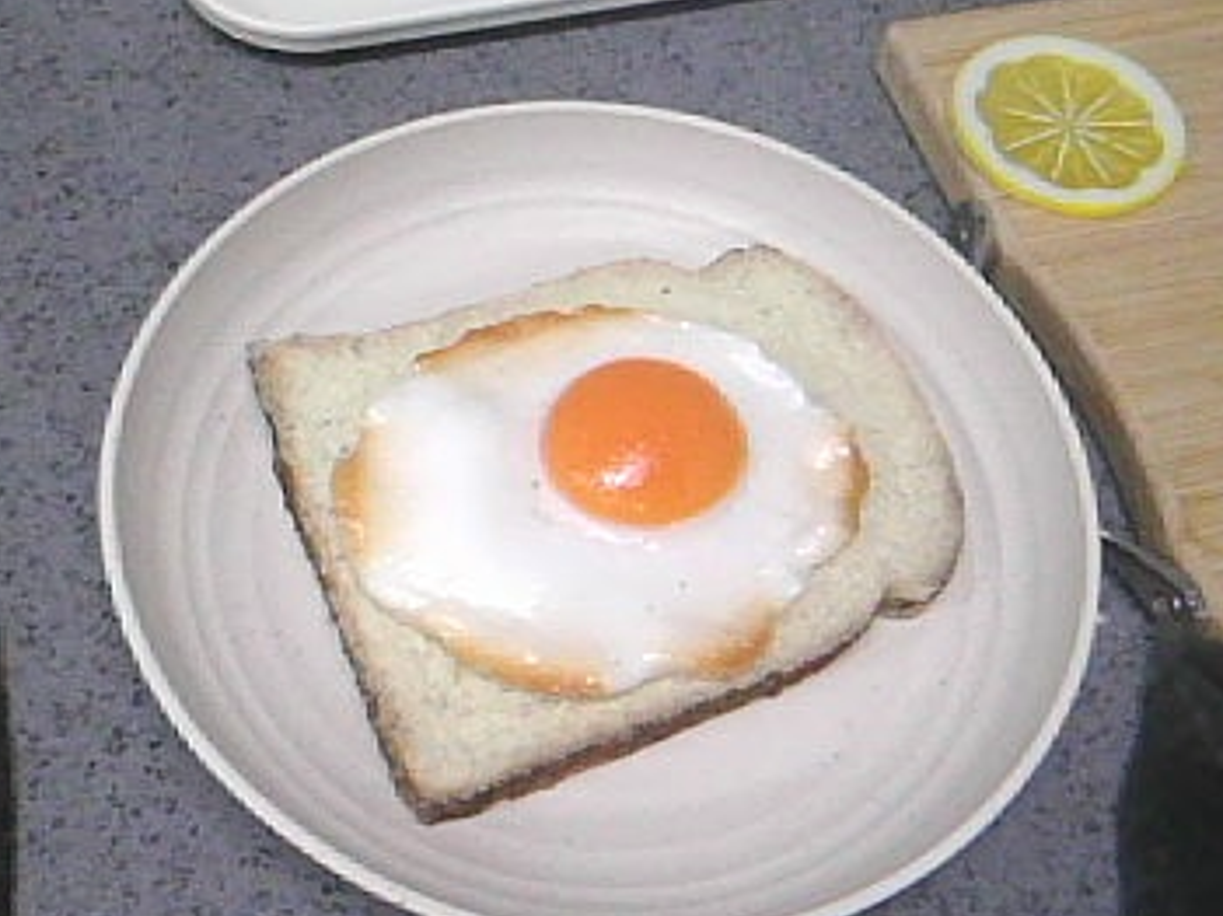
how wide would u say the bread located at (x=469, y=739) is 13.2 cm
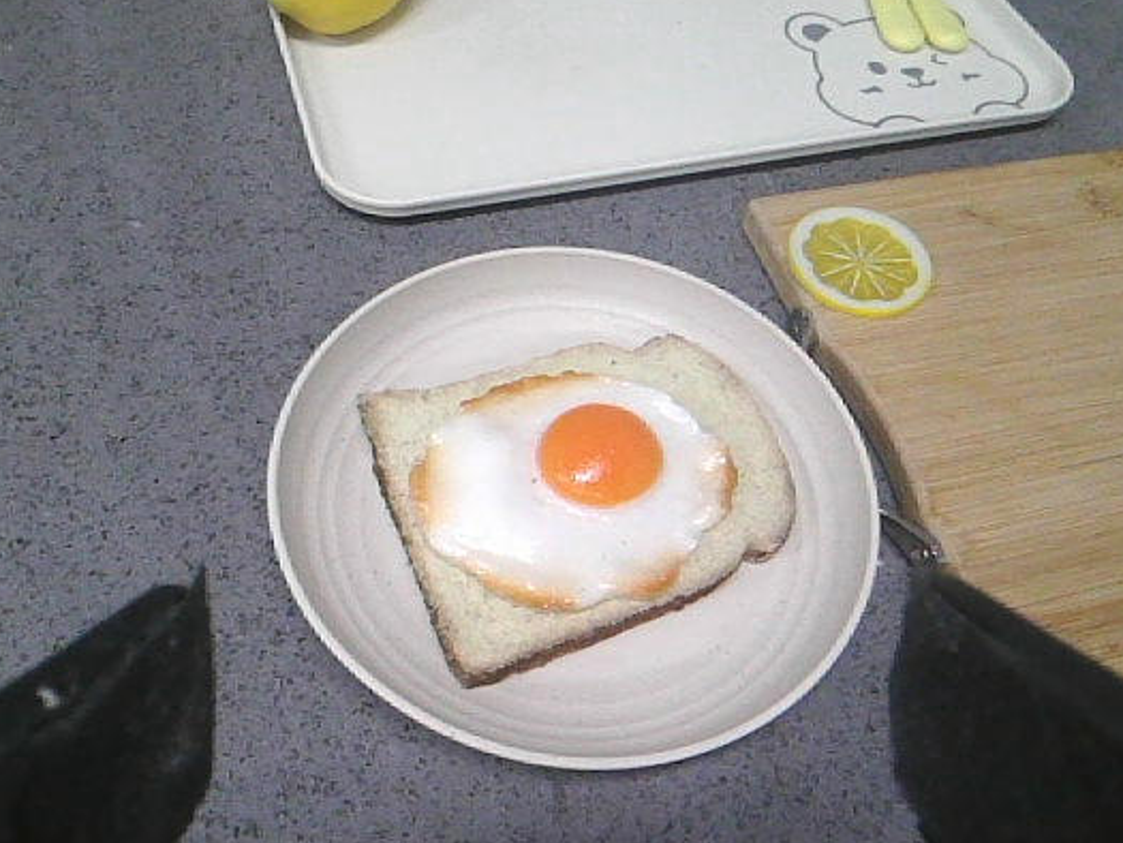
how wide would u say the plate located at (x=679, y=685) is 19.4 cm
